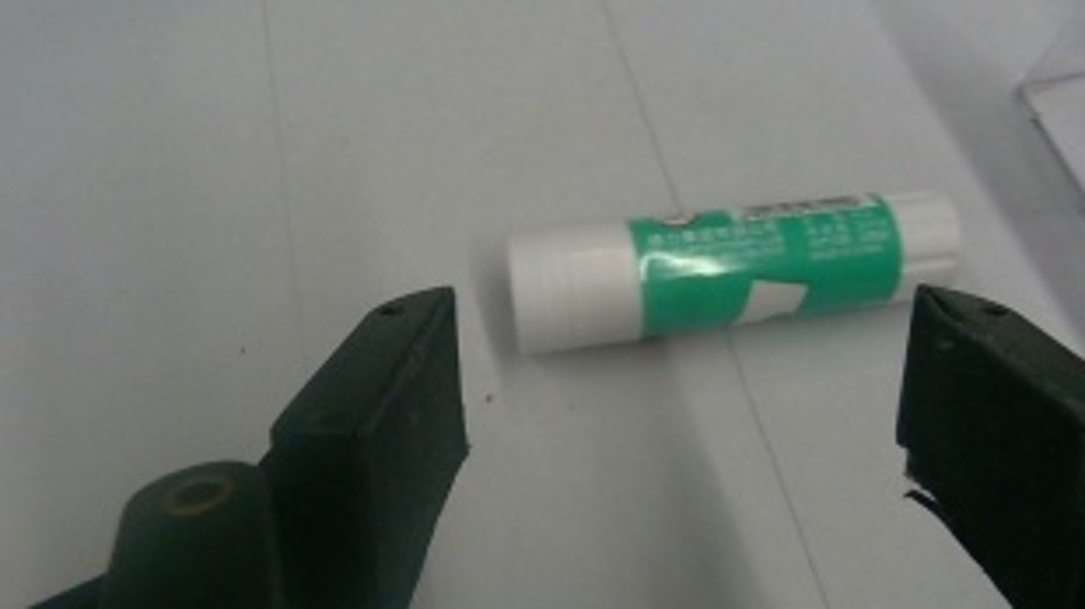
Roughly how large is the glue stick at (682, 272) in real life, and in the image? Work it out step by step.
Real size ≈ 9.4 cm
Edges: (512, 296), (956, 235)
Size in the image = √((956 - 512)² + (296 - 235)²) = 448 px
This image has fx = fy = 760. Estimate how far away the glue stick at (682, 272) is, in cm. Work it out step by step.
Distance from the camera = focal length · real size / size in the image = 760 · 9.4 / 448 = 15.9 cm
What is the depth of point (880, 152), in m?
0.200
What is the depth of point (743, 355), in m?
0.171
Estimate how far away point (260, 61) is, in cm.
19.9
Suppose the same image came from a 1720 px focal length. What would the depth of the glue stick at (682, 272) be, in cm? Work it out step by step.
Distance from the camera = focal length · real size / size in the image = 1720 · 9.4 / 448 = 36.1 cm
